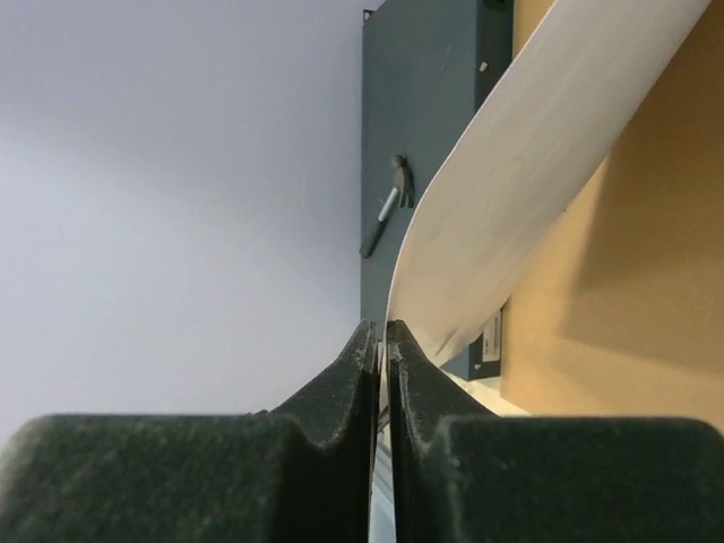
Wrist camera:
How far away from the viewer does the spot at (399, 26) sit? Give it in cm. 58.5 centimeters.
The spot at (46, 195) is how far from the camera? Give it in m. 0.611 meters.
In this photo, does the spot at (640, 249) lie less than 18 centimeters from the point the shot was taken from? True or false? False.
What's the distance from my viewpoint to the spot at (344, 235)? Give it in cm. 74.0 centimeters.
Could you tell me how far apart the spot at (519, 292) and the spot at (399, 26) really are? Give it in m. 0.353 meters.
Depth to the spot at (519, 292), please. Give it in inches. 17.8 inches.
